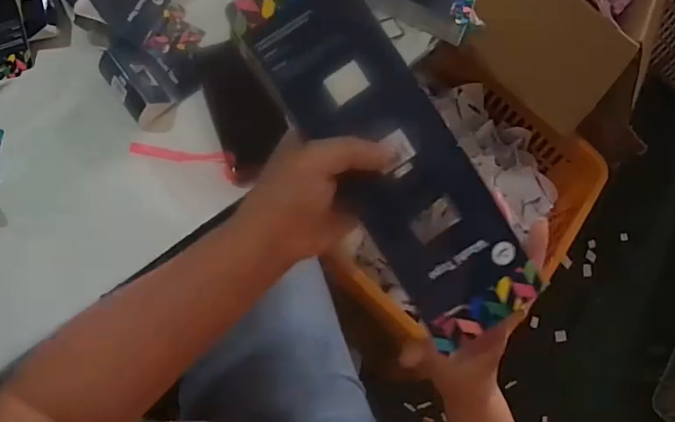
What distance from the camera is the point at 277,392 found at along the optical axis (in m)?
0.49

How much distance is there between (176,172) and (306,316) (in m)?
0.19

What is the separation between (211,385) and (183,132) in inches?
10.28

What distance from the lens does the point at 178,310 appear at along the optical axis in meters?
0.32

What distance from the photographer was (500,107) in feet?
3.24

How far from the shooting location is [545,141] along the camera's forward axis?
95.0 cm

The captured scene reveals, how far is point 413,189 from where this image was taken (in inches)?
13.75

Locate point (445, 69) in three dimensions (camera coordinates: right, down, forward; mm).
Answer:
(231, -285, 1080)

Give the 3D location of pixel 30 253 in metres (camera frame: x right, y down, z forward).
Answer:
(-0.295, 0.050, 0.462)

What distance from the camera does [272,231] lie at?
0.34m

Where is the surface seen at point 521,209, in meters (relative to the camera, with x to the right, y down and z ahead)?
(0.333, 0.006, 0.933)

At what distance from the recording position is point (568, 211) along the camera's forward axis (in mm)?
918

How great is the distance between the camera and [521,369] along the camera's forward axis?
3.777 feet

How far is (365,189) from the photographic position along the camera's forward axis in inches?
13.77
